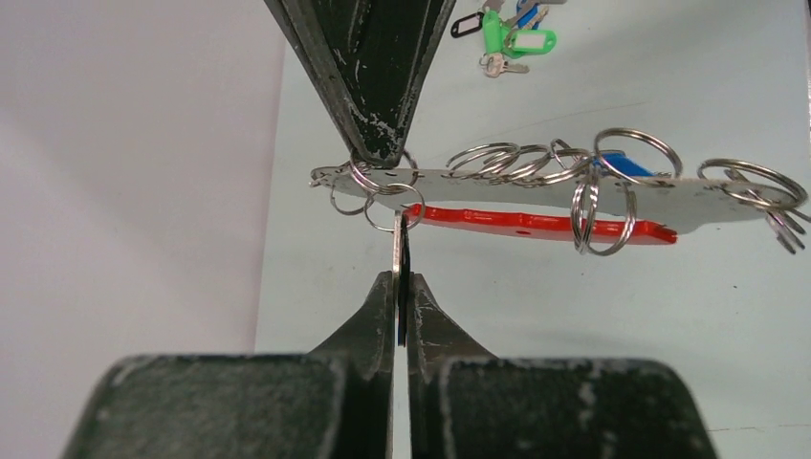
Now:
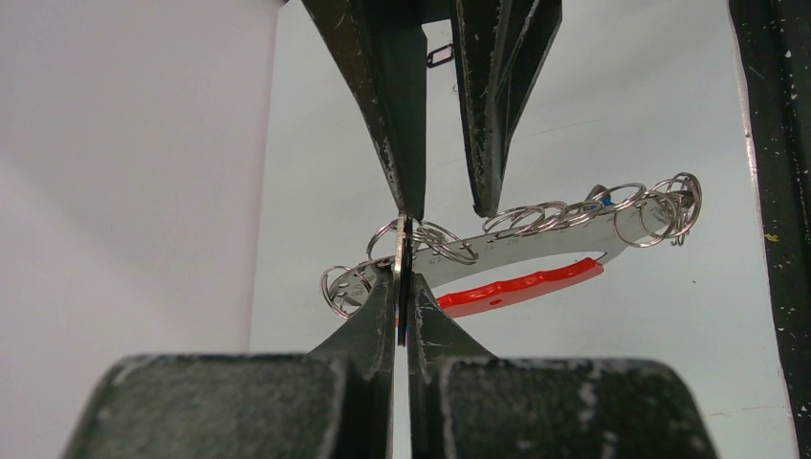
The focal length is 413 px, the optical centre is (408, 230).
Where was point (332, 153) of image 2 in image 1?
hidden
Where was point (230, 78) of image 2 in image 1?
[242, 42]
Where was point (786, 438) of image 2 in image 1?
out of view
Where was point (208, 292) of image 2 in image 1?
[217, 264]
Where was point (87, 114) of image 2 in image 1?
[94, 76]
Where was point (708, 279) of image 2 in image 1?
[751, 285]
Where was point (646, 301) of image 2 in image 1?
[678, 304]
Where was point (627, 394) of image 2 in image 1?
on the gripper
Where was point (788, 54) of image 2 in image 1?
out of view
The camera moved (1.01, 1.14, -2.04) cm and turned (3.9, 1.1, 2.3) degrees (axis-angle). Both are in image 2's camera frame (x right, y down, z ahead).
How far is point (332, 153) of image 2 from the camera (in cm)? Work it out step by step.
In image 1: hidden, so can't triangulate
Depth by eye ≈ 63.9 cm
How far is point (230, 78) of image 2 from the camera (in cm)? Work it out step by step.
In image 1: (242, 42)
Lens distortion: small
With the camera's turn undone = (242, 42) rotated by (-3.9, -1.1, -2.3) degrees = (231, 80)
Disparity in y = 80 − 78 = 2 px, too small to triangulate
Depth by eye ≈ 75.0 cm
